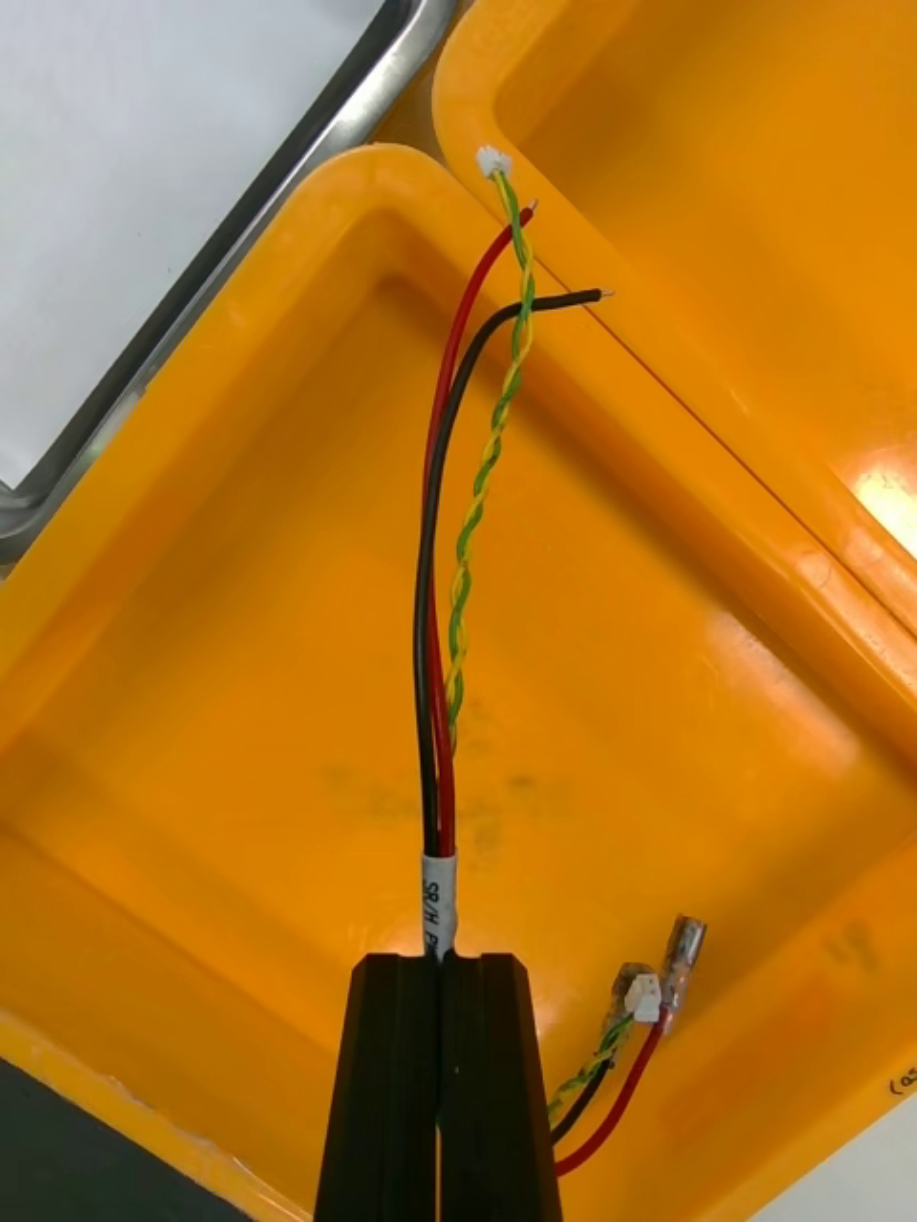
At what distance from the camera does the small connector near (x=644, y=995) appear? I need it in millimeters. Approximately 320 mm.
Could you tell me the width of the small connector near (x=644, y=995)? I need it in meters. 0.016 m wide.
